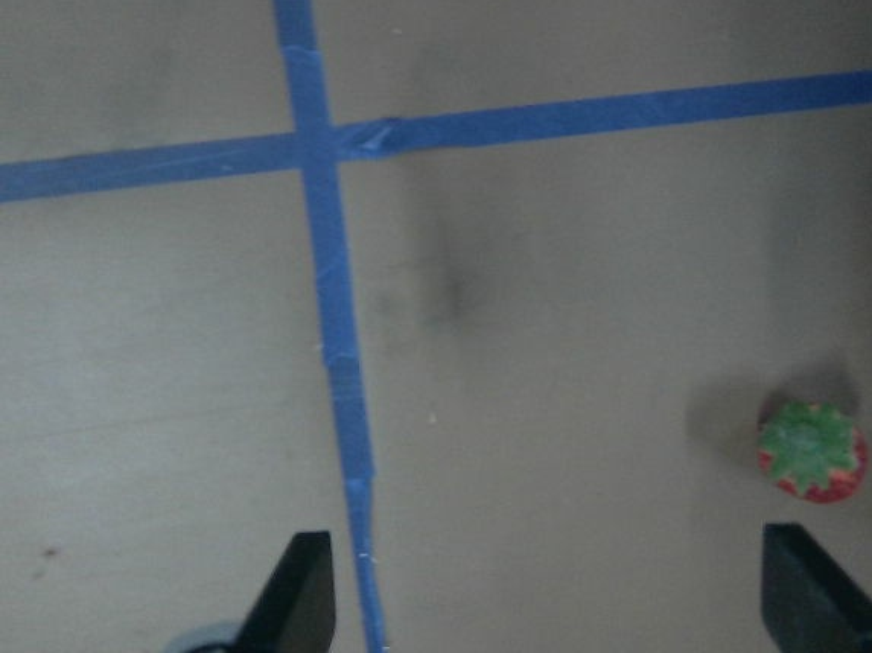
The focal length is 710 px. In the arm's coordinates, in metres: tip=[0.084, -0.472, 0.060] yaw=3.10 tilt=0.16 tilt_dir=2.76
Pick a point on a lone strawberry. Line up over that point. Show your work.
Lone strawberry: pixel (810, 449)
Going straight down, the gripper lands at: (497, 438)
Error right in the image: about 0.091 m
Error up in the image: about 0.000 m
Image right, in the arm's axes = (cos(yaw), sin(yaw)) = (cos(3.10), sin(3.10)) = (-0.999, 0.042)
Image up, in the arm's axes = (-sin(yaw), cos(yaw)) = (-0.042, -0.999)
Move = error right * image right + error up * image up = 0.091 * (-0.999, 0.042) + 0.000 * (-0.042, -0.999) = (-0.091, 0.004) m
New position = tip + move = (0.084, -0.472) + (-0.091, 0.004) = (-0.007, -0.468) m
Length of the move = sqrt((-0.091)^2 + 0.004^2) = 0.091 m
Lined up before the move (within 0.02 m)? 0.091 >= 0.02, so no
